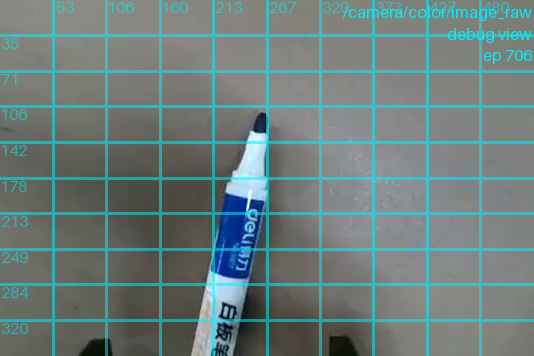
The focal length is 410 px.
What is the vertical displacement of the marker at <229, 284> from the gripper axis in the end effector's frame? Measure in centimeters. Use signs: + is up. +2.7
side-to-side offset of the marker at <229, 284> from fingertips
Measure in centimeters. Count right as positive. +0.3
